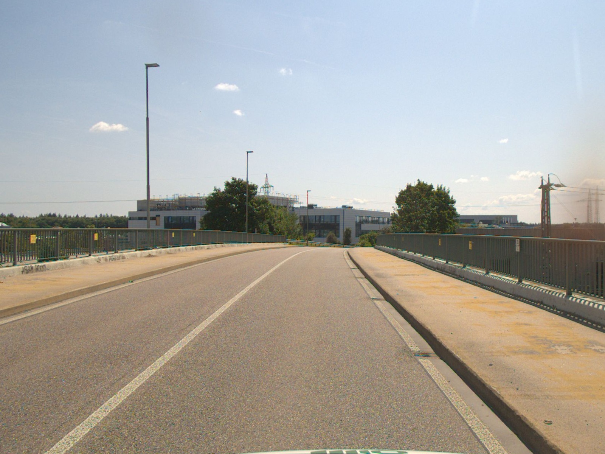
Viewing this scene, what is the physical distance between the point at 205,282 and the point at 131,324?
278 inches

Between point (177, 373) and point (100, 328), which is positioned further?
point (100, 328)

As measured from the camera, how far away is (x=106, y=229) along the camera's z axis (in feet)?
72.5

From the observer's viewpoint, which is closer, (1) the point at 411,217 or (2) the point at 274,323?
(2) the point at 274,323

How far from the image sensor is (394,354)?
24.0 feet

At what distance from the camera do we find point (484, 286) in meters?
14.0

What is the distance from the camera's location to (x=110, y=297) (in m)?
12.6

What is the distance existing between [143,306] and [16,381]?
5.36 m

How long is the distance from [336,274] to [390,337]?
37.5 feet

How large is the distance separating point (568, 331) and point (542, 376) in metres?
2.56

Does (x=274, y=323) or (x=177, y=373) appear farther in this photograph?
(x=274, y=323)

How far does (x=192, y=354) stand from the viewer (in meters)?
7.24

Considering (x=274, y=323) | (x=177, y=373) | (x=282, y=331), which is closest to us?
(x=177, y=373)

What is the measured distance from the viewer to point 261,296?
43.8 ft

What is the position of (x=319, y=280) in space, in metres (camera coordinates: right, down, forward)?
(0.49, 1.47, 17.74)

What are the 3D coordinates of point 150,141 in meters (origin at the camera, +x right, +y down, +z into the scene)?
(-7.05, -3.78, 28.59)

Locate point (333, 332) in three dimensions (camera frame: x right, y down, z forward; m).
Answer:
(0.45, 1.44, 8.77)

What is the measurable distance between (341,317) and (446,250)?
10.8 meters

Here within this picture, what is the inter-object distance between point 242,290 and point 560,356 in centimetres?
899

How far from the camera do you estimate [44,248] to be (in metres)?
17.4

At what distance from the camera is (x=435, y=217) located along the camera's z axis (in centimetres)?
7090

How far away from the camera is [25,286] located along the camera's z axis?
12954 mm

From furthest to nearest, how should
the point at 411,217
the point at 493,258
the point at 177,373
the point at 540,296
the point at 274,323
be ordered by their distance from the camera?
the point at 411,217
the point at 493,258
the point at 540,296
the point at 274,323
the point at 177,373
